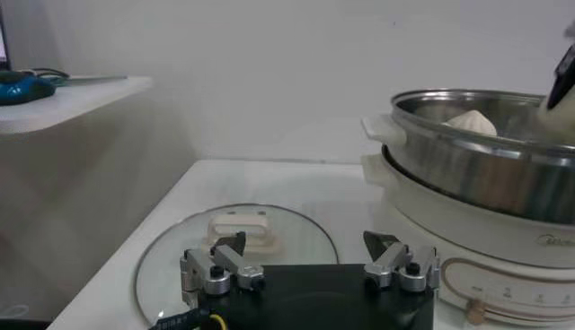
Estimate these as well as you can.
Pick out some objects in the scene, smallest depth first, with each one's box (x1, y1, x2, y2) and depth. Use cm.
stainless steel steamer pot: [364, 89, 575, 224]; 25.8 cm
white electric cooker: [362, 153, 575, 326]; 29.2 cm
blue computer mouse: [0, 71, 56, 106]; 37.3 cm
glass pot lid: [134, 204, 339, 325]; 43.2 cm

